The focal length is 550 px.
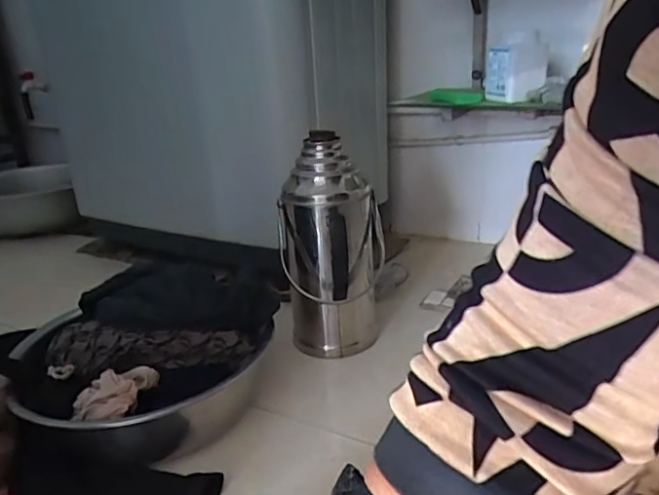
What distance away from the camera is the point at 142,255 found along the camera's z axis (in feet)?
4.672

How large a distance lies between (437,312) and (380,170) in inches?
17.60

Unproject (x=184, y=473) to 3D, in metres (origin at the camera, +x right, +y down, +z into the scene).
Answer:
(-0.190, 0.297, 0.721)

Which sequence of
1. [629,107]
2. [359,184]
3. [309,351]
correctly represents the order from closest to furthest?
1. [629,107]
2. [359,184]
3. [309,351]

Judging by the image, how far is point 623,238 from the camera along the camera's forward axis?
0.627ft

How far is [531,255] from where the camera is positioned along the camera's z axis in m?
0.220

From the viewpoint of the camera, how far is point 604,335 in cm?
20.5

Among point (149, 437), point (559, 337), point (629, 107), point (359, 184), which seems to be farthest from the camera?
point (359, 184)

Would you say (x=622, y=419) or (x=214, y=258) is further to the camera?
(x=214, y=258)

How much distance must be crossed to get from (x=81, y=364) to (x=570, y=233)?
28.54 inches

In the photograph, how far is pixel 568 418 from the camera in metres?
0.225

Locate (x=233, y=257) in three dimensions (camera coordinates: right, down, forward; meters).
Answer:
(-0.212, 0.023, 1.207)

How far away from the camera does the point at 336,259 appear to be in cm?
89.7

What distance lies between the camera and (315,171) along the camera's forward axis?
34.54 inches

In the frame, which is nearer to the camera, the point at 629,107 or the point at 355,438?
the point at 629,107

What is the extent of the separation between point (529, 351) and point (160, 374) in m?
0.623

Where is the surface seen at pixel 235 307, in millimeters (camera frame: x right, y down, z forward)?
(-134, 86, 781)

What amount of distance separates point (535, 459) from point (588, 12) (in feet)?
3.499

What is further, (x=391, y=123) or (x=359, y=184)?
(x=391, y=123)

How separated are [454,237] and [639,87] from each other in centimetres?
132.4

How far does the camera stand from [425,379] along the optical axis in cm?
24.7

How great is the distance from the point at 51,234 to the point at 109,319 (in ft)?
3.517

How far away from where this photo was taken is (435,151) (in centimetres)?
139.4
